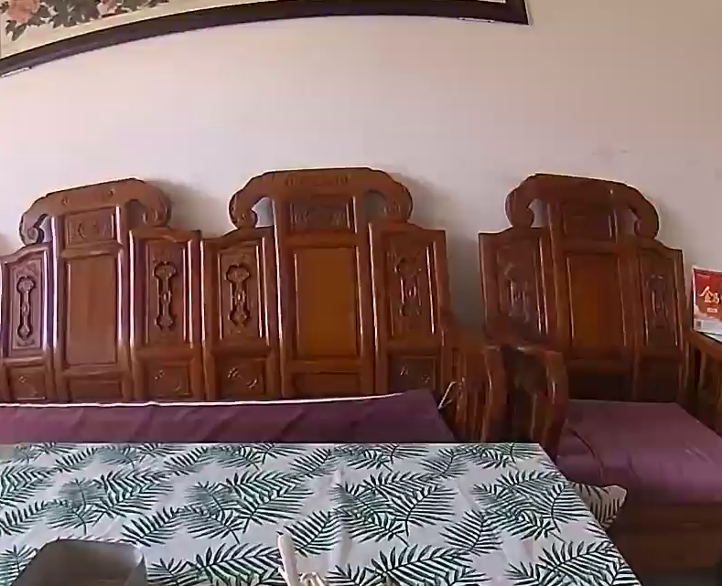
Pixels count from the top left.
i need the depth for the spot at (x=322, y=558) -> 0.58 meters
The spot at (x=123, y=186) is how far from the spot at (x=282, y=353)? -> 0.70 meters
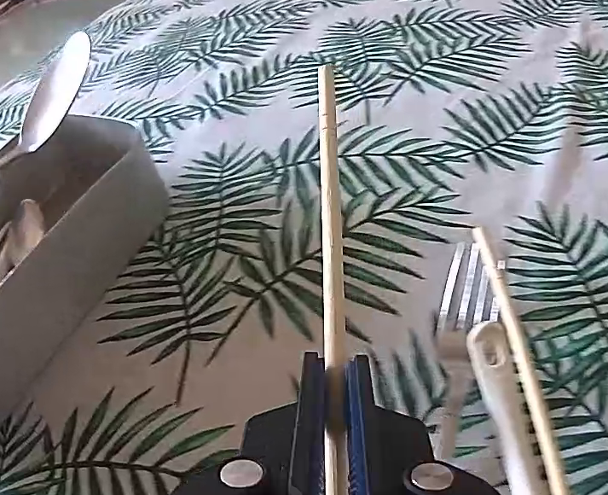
i need the depth for the spot at (x=164, y=397) -> 0.22 meters
The spot at (x=410, y=18) is how far from the spot at (x=71, y=10)? -> 0.59 meters
